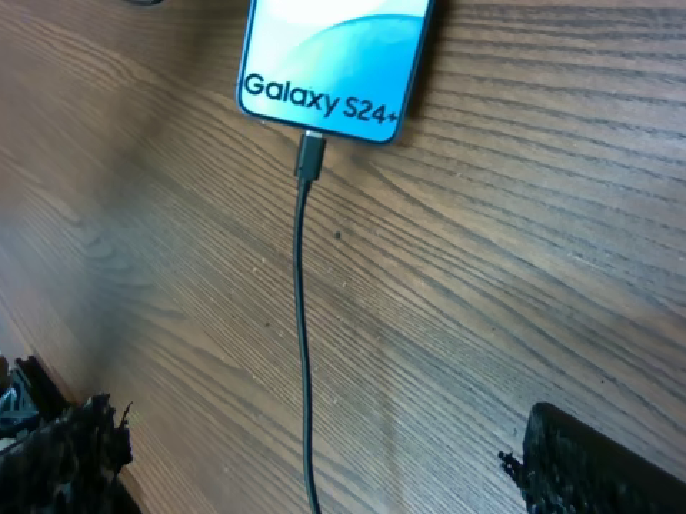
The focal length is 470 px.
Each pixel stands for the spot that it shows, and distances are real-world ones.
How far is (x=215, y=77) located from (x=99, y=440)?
28.3cm

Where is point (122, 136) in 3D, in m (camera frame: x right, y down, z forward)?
(-0.190, -0.104, 0.390)

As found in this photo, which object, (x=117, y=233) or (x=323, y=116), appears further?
(x=117, y=233)

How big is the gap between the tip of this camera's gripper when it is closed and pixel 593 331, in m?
0.14

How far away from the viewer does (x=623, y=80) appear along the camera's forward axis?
0.18m

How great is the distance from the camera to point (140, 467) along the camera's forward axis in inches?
16.24

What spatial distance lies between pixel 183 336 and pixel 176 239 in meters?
0.08

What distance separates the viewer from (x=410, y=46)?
0.701 feet

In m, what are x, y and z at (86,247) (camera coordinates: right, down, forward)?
(-0.250, -0.009, 0.442)

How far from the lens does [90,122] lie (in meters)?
0.42

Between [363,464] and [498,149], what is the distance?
0.19 m

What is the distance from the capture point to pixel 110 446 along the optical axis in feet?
0.29

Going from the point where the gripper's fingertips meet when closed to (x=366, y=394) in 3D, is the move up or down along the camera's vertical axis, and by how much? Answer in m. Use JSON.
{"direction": "down", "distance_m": 0.043}

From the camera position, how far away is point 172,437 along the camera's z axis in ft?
1.24

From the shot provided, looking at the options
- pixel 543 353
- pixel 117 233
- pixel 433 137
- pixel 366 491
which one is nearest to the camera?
pixel 543 353

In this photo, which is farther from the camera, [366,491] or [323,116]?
[366,491]

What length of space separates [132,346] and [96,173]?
0.534 ft

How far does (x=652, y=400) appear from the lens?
182mm

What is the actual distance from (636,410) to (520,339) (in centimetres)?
5.0

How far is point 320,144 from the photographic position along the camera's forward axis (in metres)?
0.23

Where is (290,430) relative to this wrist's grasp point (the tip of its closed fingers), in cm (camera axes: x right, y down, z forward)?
(-3.1, 7.7, 20.2)

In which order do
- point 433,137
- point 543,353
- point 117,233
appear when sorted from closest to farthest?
1. point 543,353
2. point 433,137
3. point 117,233

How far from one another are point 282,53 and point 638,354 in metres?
0.20

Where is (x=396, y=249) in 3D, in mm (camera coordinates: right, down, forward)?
(28, -4, 243)

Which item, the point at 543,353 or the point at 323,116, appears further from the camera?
the point at 323,116

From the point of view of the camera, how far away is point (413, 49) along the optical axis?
214mm

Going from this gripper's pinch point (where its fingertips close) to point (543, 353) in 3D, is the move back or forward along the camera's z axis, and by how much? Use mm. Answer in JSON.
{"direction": "forward", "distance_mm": 110}
